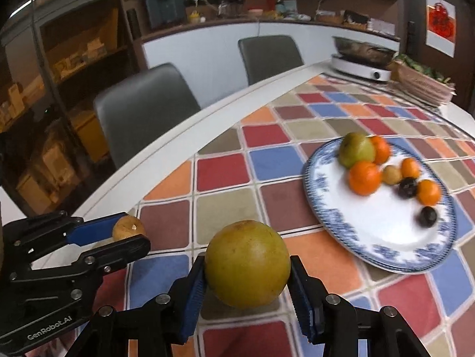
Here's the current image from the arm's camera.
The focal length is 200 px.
The span of the large green-yellow round fruit at (x=248, y=264) from edge to edge is four centimetres.
A straight line from the small tan fruit at (x=129, y=227) to the blue-rimmed white plate at (x=385, y=229) would be twenty-three centimetres long.
The segment joining the large green-yellow round fruit at (x=248, y=264) and the green apple at (x=356, y=150) has a length of twenty centimetres.
